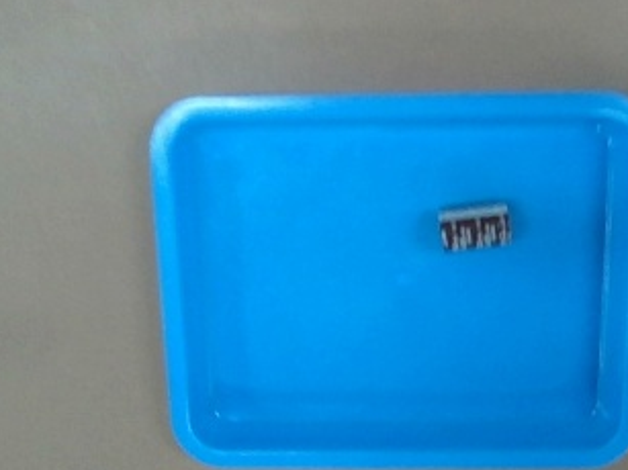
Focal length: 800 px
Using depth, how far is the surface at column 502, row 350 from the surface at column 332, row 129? 0.20m
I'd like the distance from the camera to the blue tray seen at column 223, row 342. 0.59m
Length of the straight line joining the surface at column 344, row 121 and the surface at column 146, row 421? 0.27m
